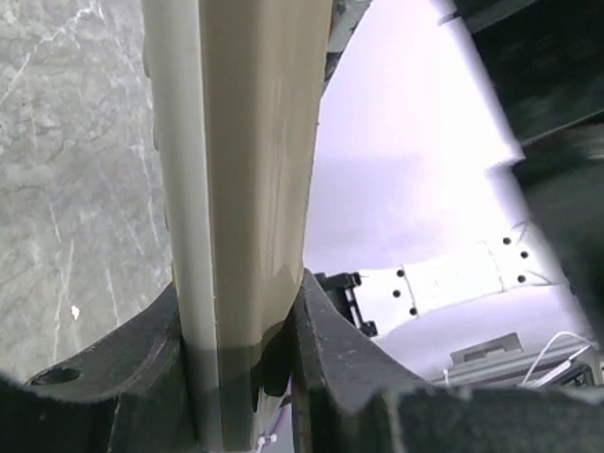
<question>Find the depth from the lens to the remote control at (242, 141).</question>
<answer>63 mm.</answer>
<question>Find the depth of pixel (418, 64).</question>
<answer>734 mm.</answer>
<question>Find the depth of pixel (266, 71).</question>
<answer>57 mm.</answer>
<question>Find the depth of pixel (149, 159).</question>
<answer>550 mm.</answer>
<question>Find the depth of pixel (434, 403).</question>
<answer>33 mm.</answer>
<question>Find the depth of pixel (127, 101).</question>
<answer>545 mm.</answer>
